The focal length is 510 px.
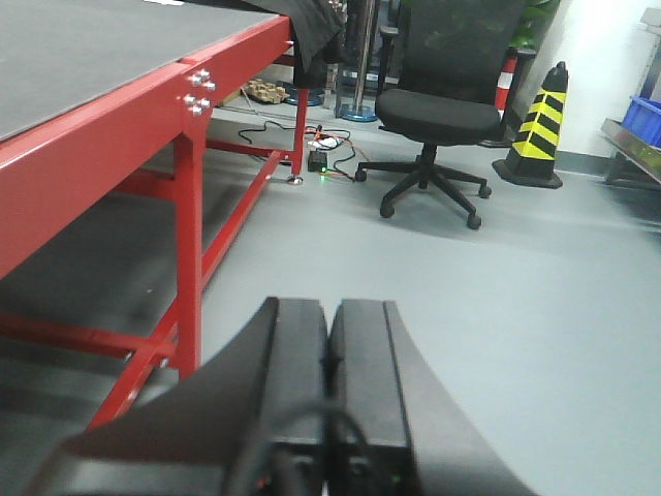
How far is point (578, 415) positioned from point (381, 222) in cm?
104.1

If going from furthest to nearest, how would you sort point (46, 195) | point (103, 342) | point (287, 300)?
point (103, 342), point (46, 195), point (287, 300)

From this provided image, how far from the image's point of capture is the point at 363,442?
7.7 cm

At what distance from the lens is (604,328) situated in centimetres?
168.0

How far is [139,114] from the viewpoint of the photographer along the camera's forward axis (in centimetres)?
66.7

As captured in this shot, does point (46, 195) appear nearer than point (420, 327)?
Yes

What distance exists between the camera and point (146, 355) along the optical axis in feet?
3.582

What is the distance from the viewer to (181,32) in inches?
42.84

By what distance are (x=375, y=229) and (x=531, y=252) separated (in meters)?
0.638

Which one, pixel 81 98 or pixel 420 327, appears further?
pixel 420 327

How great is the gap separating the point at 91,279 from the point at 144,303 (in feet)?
0.678

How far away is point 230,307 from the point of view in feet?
4.980

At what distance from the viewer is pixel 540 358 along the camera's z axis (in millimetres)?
1499

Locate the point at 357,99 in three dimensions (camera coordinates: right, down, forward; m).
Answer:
(0.255, -0.821, 3.420)

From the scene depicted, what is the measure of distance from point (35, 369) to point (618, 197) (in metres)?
2.777

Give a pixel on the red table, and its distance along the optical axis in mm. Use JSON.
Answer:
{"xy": [192, 156], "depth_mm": 870}

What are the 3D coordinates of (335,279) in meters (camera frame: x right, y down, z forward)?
(0.052, 0.192, 1.717)

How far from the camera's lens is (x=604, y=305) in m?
1.805
